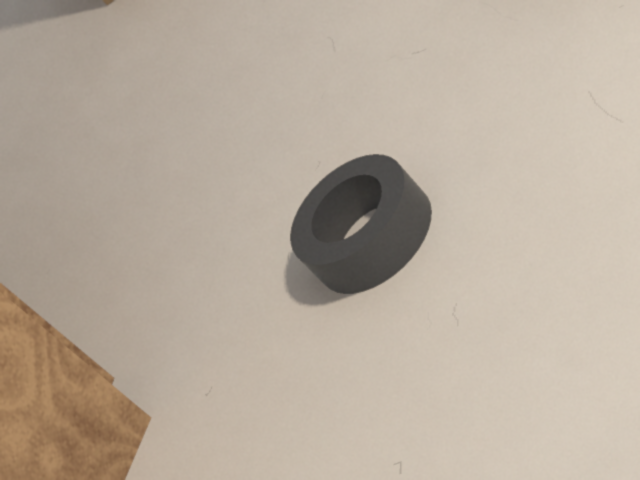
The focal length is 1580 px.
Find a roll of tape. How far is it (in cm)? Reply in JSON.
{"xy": [376, 239], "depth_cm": 57.1}
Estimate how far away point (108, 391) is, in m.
0.60
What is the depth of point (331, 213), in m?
0.61
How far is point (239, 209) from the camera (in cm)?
67.1
